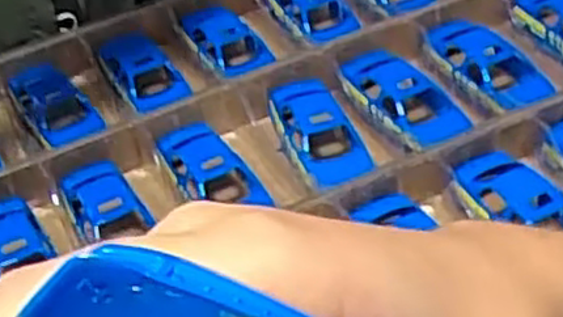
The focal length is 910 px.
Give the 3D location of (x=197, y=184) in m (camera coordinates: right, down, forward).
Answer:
(-0.061, 0.018, 0.658)

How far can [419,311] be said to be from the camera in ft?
0.481

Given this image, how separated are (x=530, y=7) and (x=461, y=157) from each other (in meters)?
0.204

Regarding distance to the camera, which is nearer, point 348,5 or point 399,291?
point 399,291

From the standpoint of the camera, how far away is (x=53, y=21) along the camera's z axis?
2.824ft

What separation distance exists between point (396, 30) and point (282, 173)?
0.157 metres

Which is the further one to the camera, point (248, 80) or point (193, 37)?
point (193, 37)

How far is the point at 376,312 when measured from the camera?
141 mm

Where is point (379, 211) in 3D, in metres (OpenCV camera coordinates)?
(0.065, 0.035, 0.616)

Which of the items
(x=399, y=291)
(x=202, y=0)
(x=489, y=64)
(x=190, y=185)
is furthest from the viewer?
(x=202, y=0)

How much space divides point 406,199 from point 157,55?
253 millimetres

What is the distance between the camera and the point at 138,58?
31.01 inches

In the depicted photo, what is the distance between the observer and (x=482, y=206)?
626 mm

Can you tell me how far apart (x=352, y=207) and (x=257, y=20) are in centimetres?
28.9

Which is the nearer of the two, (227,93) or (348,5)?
(227,93)

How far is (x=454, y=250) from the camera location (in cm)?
17.2

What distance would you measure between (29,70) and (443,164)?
353mm

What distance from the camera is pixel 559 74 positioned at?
28.75 inches

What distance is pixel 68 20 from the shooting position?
86.2 centimetres

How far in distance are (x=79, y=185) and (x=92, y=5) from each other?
28.6 cm

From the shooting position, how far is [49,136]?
71.7cm

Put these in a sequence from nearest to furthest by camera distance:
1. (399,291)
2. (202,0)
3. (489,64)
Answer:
(399,291), (489,64), (202,0)

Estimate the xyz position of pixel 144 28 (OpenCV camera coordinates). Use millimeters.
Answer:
(-118, -113, 786)
